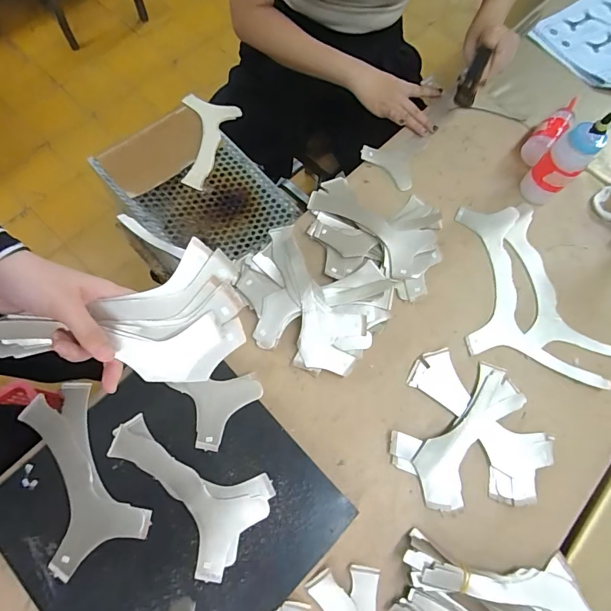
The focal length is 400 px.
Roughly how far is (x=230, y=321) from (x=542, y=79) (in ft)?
2.274

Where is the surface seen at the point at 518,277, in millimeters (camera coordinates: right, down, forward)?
(309, -41, 584)

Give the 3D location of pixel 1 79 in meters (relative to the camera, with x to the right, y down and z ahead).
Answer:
(-1.110, -0.826, 1.474)

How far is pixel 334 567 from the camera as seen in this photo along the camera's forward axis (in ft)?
1.477

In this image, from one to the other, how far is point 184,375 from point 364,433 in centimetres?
24.8

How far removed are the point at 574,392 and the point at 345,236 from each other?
0.367m

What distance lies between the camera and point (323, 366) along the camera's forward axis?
519 mm

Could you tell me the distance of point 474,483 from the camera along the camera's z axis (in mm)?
486

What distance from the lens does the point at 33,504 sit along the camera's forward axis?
440 mm

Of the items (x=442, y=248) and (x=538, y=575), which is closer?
(x=538, y=575)

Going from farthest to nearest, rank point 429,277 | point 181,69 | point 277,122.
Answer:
1. point 181,69
2. point 277,122
3. point 429,277

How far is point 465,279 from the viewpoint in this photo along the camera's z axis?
22.49 inches

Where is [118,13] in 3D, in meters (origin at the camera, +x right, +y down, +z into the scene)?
(-0.720, -1.121, 1.550)

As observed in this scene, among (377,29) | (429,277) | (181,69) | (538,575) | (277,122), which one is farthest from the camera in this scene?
(181,69)

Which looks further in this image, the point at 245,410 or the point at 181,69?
the point at 181,69

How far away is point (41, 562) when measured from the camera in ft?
1.374

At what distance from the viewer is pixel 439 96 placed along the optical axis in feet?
2.207

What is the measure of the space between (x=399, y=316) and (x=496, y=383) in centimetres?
15.1

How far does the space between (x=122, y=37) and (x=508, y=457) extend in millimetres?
1904

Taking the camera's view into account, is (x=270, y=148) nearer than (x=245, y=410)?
No

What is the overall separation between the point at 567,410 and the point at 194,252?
1.635 ft

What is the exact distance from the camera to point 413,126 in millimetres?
650

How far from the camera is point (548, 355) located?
545 millimetres
